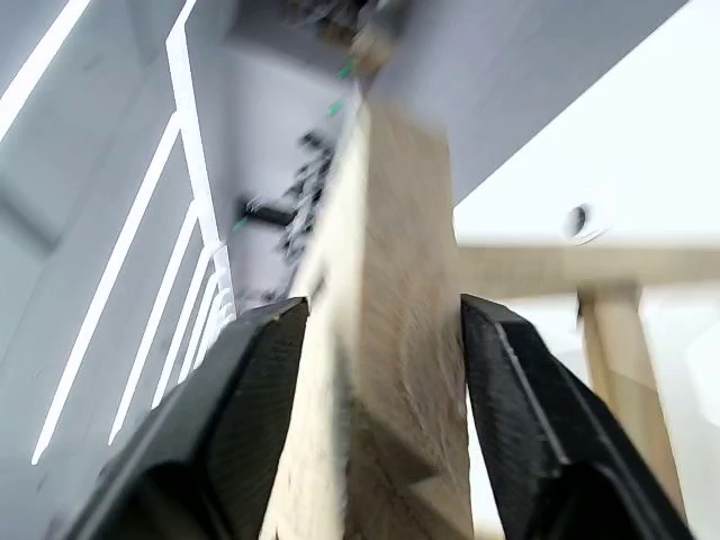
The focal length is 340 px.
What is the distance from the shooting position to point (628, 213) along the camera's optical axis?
26.8cm

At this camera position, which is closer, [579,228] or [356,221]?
[356,221]

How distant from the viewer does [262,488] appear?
0.223 feet

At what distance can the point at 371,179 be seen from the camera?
0.102 metres

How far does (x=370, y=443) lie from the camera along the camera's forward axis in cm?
7.3

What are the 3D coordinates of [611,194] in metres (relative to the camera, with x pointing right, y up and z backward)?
(0.198, 0.078, -0.286)

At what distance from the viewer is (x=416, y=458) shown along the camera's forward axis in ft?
0.246

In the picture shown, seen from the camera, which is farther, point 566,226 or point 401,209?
point 566,226

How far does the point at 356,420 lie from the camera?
2.92 inches

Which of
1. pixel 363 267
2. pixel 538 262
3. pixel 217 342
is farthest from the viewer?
pixel 538 262

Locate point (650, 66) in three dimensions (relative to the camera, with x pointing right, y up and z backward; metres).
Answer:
(0.226, 0.180, -0.275)

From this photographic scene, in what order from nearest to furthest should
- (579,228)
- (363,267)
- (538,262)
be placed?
(363,267) → (538,262) → (579,228)

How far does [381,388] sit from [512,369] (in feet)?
0.096

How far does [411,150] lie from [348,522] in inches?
4.08

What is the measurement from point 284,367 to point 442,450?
0.135ft

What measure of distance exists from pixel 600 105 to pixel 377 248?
345mm

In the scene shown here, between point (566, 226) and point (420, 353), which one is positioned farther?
point (566, 226)

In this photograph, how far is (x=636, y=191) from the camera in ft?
0.871

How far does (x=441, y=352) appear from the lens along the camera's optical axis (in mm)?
86

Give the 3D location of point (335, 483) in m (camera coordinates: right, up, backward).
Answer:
(-0.008, -0.043, -0.076)

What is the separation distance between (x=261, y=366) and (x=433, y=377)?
4.0 cm

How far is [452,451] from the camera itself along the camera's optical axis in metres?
0.078

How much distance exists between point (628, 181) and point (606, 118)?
7.5cm
